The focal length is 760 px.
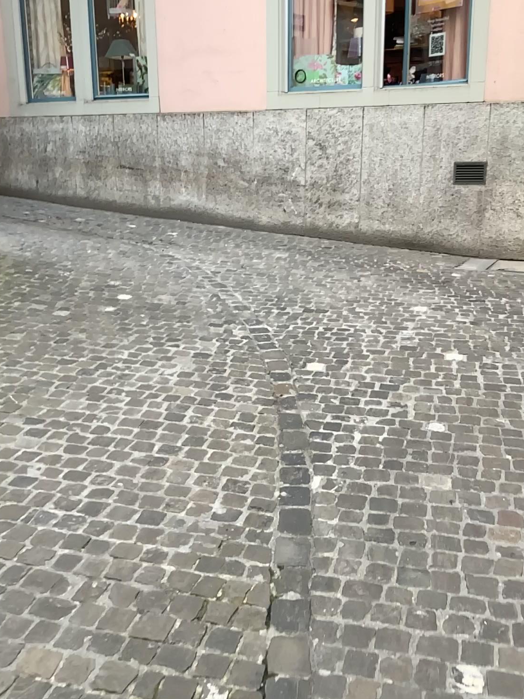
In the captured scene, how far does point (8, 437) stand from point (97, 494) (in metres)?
0.66

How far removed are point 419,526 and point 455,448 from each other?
0.63m

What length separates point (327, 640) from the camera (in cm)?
207

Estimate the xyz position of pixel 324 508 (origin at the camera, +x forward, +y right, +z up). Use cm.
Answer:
(272, 22, -58)

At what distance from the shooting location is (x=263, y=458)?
10.2 ft

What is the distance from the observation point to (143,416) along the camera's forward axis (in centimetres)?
347

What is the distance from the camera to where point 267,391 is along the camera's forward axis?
3759 mm

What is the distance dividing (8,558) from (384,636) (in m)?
1.20

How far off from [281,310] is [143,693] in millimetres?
3262

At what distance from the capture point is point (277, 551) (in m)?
2.47

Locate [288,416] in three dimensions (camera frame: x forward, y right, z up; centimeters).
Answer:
(349, 12, -31)

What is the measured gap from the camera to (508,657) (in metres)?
1.97

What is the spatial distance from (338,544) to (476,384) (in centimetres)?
157

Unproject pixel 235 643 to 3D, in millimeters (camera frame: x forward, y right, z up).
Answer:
(2058, -73, -805)

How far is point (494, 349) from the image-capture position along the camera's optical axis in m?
4.20

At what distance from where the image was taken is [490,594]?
222cm

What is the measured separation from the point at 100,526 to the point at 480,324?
2852 mm

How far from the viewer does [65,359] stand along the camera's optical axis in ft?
13.6
